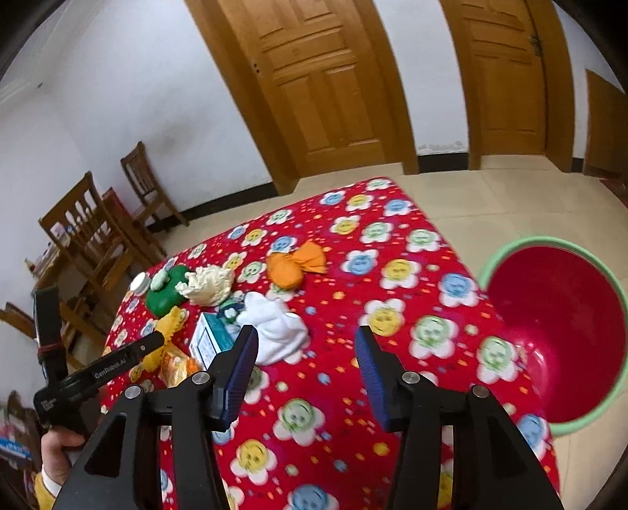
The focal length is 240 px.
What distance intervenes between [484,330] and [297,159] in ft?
5.790

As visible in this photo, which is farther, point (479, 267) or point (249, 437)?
point (479, 267)

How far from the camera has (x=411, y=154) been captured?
1270mm

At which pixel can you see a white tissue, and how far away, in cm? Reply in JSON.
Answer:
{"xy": [274, 329], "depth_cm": 19.3}

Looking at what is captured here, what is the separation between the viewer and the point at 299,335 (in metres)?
0.199

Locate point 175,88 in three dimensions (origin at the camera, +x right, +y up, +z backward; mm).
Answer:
(-904, 1223, -1122)

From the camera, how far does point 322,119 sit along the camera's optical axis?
1409 millimetres

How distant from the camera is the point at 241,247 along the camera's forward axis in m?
0.350

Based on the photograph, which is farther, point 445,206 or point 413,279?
point 445,206

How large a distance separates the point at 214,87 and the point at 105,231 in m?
1.099

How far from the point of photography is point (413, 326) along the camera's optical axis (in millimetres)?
181

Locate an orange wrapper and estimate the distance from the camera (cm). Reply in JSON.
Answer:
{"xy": [294, 267], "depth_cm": 25.1}

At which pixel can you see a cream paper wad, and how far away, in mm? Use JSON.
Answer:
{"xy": [207, 288], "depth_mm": 268}

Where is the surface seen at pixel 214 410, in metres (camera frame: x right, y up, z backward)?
(-0.030, -0.045, -0.064)

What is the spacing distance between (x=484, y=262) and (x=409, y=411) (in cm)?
100.9

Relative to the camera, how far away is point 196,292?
257mm

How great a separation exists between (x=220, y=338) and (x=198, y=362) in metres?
0.038

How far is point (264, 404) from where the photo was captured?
0.178 m

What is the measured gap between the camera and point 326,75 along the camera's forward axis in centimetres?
115.8
